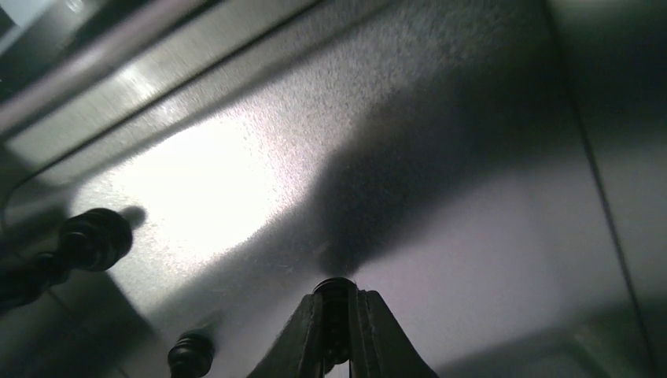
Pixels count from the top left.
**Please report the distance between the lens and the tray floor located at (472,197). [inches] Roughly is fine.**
4 inches

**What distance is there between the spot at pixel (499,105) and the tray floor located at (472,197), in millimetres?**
28 millimetres

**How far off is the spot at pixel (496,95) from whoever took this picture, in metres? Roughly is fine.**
0.09 metres

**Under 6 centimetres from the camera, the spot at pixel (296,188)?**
no

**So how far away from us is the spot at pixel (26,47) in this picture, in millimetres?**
84 millimetres

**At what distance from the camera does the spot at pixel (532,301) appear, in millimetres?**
115 millimetres

